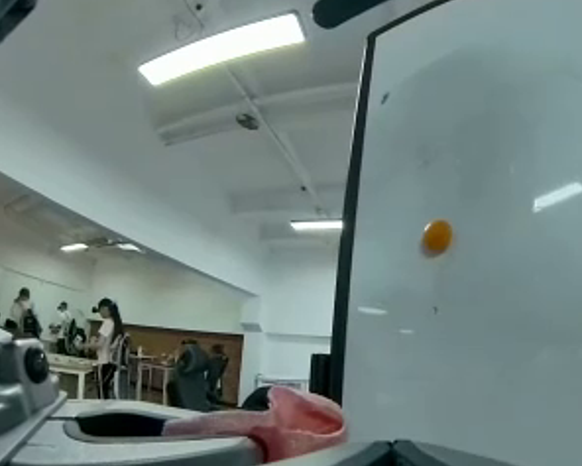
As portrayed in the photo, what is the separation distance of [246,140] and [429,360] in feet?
12.169

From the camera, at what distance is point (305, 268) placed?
5.183 metres

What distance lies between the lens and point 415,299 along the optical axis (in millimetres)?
253

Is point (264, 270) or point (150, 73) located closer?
point (150, 73)

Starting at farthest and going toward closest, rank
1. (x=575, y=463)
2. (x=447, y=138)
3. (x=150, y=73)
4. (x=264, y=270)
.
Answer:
1. (x=264, y=270)
2. (x=150, y=73)
3. (x=447, y=138)
4. (x=575, y=463)

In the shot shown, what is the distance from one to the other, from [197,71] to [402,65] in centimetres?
302.4

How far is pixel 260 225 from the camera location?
17.505 feet

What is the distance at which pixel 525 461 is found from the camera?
0.128 metres

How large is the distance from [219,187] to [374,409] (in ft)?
15.144

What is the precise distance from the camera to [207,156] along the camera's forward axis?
4.030 meters

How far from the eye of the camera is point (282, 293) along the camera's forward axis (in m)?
5.252

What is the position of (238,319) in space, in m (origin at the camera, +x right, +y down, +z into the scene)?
(-0.998, 1.541, 5.483)

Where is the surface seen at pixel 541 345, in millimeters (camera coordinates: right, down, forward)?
(180, 78, 154)

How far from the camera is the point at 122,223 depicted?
10.748 feet

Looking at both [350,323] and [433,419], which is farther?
[350,323]

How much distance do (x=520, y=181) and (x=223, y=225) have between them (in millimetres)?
4723

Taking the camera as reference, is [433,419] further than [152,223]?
No

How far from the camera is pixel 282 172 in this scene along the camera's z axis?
13.321 ft

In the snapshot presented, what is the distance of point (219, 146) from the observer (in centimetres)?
383.8

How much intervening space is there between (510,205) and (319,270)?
4880mm

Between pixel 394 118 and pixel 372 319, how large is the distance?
0.259 m

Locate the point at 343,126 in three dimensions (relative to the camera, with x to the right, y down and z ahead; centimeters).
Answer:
(50.3, -113.1, 314.1)

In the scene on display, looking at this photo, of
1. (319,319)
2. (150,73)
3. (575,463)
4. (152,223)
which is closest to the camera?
(575,463)
